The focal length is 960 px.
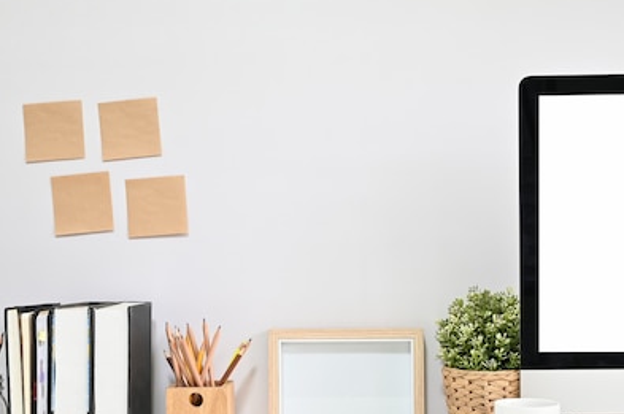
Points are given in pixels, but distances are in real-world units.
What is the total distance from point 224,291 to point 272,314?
8 centimetres

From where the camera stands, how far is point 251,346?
1.47 metres

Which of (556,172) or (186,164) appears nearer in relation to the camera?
(556,172)

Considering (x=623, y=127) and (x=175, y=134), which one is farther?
(x=175, y=134)

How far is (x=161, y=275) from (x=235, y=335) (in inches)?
5.9

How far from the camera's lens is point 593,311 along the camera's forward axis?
1235mm

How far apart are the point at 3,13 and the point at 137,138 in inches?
11.4

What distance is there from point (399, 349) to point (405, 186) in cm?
25

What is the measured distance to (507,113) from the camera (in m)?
1.46

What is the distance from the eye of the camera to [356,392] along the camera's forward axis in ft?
4.71

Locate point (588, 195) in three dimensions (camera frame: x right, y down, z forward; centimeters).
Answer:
(36, -1, 125)

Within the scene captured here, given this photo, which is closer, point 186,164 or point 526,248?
point 526,248

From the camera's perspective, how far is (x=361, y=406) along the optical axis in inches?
56.4

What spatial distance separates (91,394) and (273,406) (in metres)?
0.28

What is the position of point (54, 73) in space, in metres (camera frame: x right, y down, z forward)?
(-0.40, -0.21, 1.51)

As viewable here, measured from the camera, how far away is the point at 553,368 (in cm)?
123

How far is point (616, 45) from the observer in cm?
145

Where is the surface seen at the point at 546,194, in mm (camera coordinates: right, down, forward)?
(308, -17, 1247)

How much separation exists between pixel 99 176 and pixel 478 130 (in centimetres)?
59

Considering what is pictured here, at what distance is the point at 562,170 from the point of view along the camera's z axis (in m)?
1.25

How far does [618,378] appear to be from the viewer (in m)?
1.22
